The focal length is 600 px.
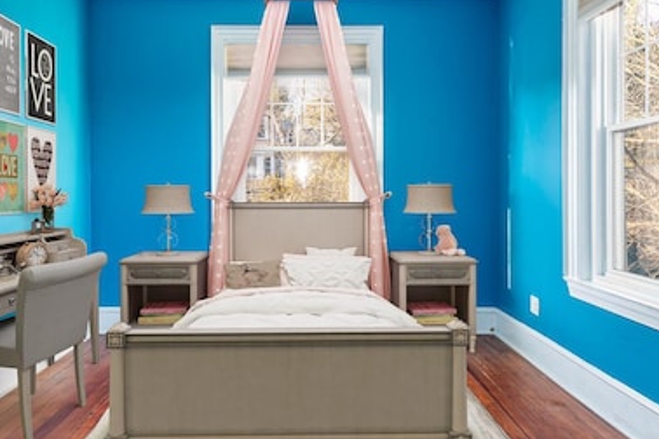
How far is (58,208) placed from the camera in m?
4.63

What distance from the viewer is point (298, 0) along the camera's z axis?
532cm

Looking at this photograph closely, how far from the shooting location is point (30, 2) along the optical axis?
416 centimetres

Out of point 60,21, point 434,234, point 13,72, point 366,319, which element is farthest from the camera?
point 434,234

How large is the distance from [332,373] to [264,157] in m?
3.43

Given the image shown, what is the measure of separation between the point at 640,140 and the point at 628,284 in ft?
2.73

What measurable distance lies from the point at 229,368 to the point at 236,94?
11.9 ft

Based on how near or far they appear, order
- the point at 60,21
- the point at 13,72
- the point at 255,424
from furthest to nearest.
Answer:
1. the point at 60,21
2. the point at 13,72
3. the point at 255,424

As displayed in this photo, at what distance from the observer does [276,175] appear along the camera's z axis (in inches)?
215

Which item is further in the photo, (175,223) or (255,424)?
(175,223)

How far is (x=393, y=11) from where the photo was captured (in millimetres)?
5451

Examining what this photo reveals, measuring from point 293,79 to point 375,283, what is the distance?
2004mm

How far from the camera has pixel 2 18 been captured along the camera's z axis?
3.78 meters

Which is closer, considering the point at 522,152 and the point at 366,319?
the point at 366,319

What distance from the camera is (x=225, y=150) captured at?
5102mm

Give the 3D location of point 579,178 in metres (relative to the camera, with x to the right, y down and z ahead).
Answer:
(1.60, -0.27, 3.89)

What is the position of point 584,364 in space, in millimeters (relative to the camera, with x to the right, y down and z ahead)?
(1587, 903, 3815)

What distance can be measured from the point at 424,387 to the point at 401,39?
3.92 metres

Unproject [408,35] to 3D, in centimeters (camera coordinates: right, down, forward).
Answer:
(73, -170, 546)

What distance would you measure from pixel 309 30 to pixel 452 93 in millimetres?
1436

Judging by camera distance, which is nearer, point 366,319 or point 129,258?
point 366,319

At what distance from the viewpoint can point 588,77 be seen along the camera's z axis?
3.83 metres

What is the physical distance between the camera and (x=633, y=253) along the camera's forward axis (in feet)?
11.7
